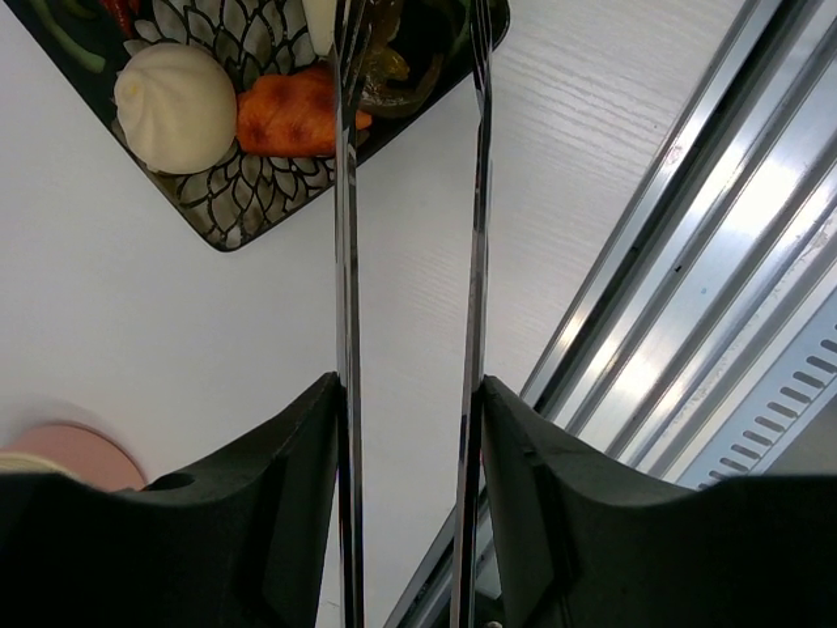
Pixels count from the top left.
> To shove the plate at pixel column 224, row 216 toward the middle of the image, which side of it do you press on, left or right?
left
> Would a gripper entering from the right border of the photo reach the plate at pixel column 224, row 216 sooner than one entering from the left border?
no
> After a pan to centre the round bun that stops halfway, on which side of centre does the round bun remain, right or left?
left
